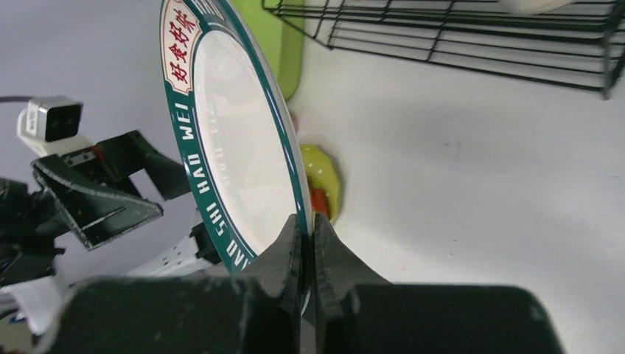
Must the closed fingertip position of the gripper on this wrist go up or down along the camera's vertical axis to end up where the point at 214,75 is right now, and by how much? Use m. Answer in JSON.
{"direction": "up", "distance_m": 0.080}

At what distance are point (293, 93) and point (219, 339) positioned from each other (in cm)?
67.3

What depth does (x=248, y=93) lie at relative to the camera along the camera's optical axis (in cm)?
17.3

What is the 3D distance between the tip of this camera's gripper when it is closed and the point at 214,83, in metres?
0.104

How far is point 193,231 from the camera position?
64.3 centimetres

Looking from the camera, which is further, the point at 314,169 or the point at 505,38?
the point at 314,169

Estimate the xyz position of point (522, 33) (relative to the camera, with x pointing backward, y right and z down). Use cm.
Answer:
(-38.8, 25.9, -18.0)

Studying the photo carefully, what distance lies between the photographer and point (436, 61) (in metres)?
0.462

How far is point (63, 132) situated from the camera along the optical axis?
34.8cm

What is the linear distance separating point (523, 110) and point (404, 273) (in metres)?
0.269

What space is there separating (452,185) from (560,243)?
13.5cm

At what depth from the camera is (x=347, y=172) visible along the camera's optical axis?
1.840ft

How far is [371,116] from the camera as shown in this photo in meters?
0.534

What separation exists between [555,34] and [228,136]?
399 millimetres

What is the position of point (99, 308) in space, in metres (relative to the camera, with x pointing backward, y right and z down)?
(-0.032, -0.022, 0.013)

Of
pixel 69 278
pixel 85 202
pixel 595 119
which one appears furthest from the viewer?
pixel 69 278

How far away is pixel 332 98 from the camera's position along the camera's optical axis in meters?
0.598

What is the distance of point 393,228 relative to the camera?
0.492 metres

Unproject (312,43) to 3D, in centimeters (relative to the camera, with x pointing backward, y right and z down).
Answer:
(-64.6, 0.0, -27.7)

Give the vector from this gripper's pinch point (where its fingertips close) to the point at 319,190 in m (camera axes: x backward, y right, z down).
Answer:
(-0.428, 0.013, 0.002)

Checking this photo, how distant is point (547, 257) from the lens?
357 mm

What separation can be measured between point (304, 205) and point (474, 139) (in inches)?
14.81

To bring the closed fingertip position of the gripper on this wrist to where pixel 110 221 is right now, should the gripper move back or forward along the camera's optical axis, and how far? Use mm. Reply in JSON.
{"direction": "forward", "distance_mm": 171}

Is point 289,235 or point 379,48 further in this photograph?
point 379,48

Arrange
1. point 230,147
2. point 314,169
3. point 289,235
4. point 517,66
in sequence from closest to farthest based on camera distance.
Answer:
point 289,235 < point 230,147 < point 517,66 < point 314,169

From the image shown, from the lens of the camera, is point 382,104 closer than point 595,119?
No

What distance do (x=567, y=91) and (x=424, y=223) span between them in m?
0.230
